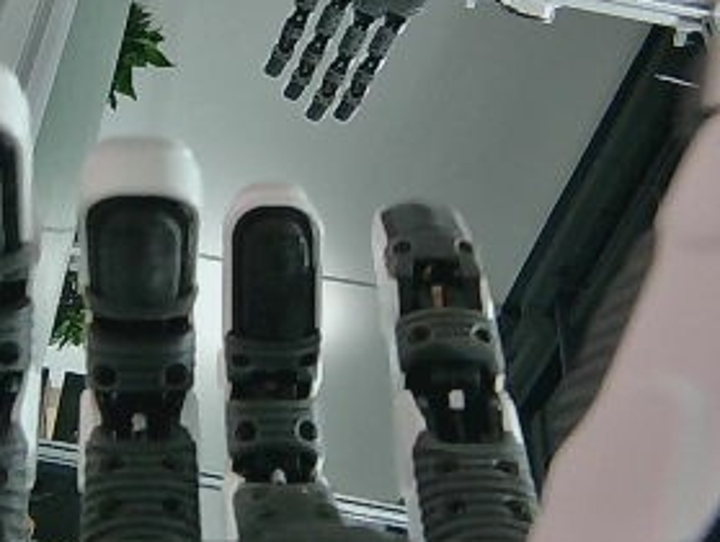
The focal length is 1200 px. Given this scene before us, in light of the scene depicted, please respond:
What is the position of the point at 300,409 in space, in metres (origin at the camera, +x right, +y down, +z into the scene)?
(-0.010, 0.023, 0.200)

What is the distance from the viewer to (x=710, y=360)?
78 millimetres

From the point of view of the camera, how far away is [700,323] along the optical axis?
0.260 feet

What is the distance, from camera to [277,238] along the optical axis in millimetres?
195

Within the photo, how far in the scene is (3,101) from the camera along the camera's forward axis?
149 mm

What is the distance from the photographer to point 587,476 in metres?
0.081

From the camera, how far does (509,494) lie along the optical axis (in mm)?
173

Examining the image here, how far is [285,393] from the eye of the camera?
0.201 m

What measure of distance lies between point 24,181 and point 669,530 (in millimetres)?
107

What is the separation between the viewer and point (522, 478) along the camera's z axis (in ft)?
0.578

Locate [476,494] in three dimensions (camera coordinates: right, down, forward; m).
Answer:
(0.016, 0.031, 0.172)

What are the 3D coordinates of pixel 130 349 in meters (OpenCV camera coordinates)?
(-0.036, 0.012, 0.185)

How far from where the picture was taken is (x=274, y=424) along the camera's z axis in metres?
0.198
